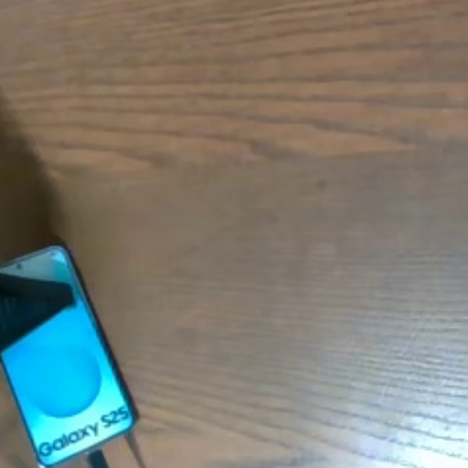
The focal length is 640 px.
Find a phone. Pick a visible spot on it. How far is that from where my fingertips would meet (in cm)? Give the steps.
Where the fingertips would meet: pixel (246, 457), depth ≈ 9.5 cm
Phone: pixel (63, 374), depth ≈ 45.1 cm
Forward = object depth - fingertip depth = 45.1 - 9.5 = 35.6 cm
Right of the fingertips ≈ -13.0 cm
Down from the fingertips ≈ 7.3 cm
Total distance = √(forward² + right² + down²) = √(35.6² + (-13.0)² + 7.3²) = 38.6 cm
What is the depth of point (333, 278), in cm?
37.4
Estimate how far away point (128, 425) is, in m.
0.448
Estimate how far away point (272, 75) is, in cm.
39.2
